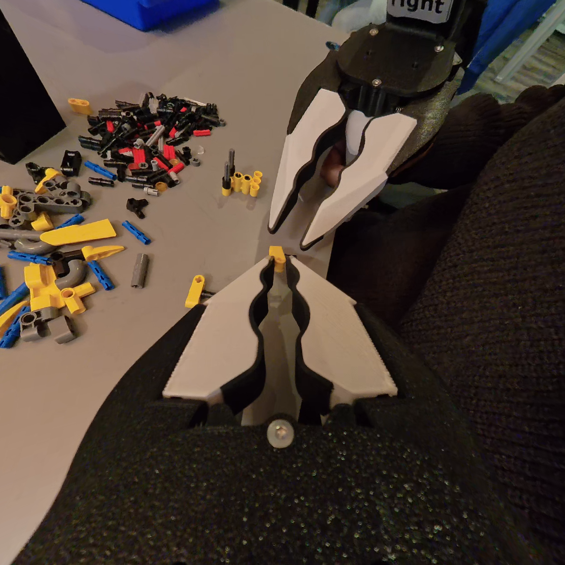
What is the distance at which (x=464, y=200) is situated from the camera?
0.734ft

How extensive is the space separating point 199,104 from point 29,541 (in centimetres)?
31.6

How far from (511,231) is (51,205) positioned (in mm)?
279

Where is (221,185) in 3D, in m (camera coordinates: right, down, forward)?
(-0.056, -0.088, 0.215)

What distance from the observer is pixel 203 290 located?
0.17 meters

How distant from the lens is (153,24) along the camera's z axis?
0.29m

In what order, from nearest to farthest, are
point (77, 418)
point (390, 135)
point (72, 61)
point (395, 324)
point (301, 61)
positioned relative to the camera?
1. point (77, 418)
2. point (390, 135)
3. point (395, 324)
4. point (72, 61)
5. point (301, 61)

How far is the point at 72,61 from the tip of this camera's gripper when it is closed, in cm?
31.0

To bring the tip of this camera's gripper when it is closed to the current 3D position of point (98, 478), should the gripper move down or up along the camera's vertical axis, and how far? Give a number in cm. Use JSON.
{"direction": "down", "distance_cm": 5.4}

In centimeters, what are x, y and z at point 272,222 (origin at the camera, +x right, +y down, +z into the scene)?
(-0.7, -3.9, 15.5)

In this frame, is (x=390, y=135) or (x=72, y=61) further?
(x=72, y=61)

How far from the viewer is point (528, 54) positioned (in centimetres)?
235.4

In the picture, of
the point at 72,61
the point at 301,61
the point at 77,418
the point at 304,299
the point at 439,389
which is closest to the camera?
the point at 439,389

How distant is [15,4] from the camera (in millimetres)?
256

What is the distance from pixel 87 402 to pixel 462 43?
208.2cm

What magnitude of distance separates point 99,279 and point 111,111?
6.66 inches

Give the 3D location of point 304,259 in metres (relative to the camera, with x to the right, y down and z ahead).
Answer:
(0.019, -0.020, 0.203)

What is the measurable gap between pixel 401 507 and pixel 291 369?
0.12 m

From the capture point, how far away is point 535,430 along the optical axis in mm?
102

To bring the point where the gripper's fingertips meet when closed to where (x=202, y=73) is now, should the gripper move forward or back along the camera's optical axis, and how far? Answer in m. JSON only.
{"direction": "forward", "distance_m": 0.128}

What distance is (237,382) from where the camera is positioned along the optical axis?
6.7cm

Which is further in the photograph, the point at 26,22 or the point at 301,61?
the point at 301,61

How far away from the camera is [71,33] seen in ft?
0.84

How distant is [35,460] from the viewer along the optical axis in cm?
11.5

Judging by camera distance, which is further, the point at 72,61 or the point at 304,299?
the point at 72,61

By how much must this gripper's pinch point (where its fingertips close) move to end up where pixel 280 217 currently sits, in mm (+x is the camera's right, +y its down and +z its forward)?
(-1, -28, 1)

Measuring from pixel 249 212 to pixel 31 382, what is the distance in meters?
0.18
